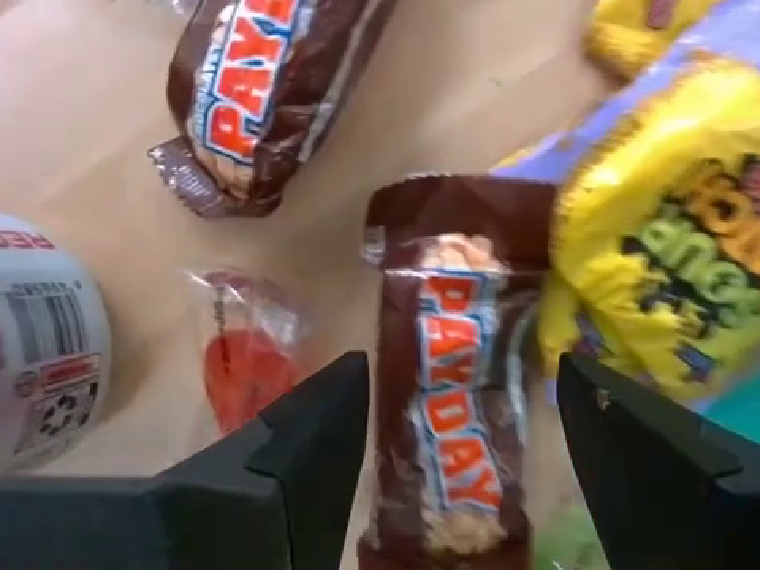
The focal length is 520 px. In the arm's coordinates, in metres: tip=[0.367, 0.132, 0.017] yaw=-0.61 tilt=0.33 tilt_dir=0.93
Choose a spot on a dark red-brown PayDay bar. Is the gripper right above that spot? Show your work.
Dark red-brown PayDay bar: at (444, 380)
Where the gripper would land: (470, 378)
Offset right in the picture ≈ -0.006 m
Offset up in the picture ≈ 0.000 m
Picture right, in the arm's axes = (cos(yaw), sin(yaw)) = (cos(-0.61), sin(-0.61)) = (0.820, -0.573)
Picture up, in the arm's axes = (-sin(yaw), cos(yaw)) = (0.573, 0.820)
Move = offset right * picture right + offset up * picture up = -0.006 * (0.820, -0.573) + 0.000 * (0.573, 0.820) = (-0.005, 0.003) m
New position = tip + move = (0.367, 0.132) + (-0.005, 0.003) = (0.362, 0.135) m
Length of the move = sqrt((-0.005)^2 + 0.003^2) = 0.006 m
Lined up (within 0.02 m)? 0.006 < 0.02, so yes
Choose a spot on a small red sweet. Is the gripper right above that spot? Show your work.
Small red sweet: at (238, 339)
Where the gripper would land: (470, 378)
Offset right in the picture ≈ -0.055 m
Offset up in the picture ≈ 0.007 m
Picture right, in the arm's axes = (cos(yaw), sin(yaw)) = (cos(-0.61), sin(-0.61)) = (0.820, -0.573)
Picture up, in the arm's axes = (-sin(yaw), cos(yaw)) = (0.573, 0.820)
Move = offset right * picture right + offset up * picture up = -0.055 * (0.820, -0.573) + 0.007 * (0.573, 0.820) = (-0.041, 0.037) m
New position = tip + move = (0.367, 0.132) + (-0.041, 0.037) = (0.326, 0.169) m
Length of the move = sqrt((-0.041)^2 + 0.037^2) = 0.055 m
Lined up (within 0.02 m)? 0.055 >= 0.02, so no
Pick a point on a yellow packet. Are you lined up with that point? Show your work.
Yellow packet: at (689, 238)
Where the gripper would land: (470, 378)
Offset right in the picture ≈ 0.043 m
Offset up in the picture ≈ 0.029 m
Picture right, in the arm's axes = (cos(yaw), sin(yaw)) = (cos(-0.61), sin(-0.61)) = (0.820, -0.573)
Picture up, in the arm's axes = (-sin(yaw), cos(yaw)) = (0.573, 0.820)
Move = offset right * picture right + offset up * picture up = 0.043 * (0.820, -0.573) + 0.029 * (0.573, 0.820) = (0.052, -0.001) m
New position = tip + move = (0.367, 0.132) + (0.052, -0.001) = (0.419, 0.131) m
Length of the move = sqrt(0.052^2 + (-0.001)^2) = 0.052 m
Lined up (within 0.02 m)? 0.052 >= 0.02, so no
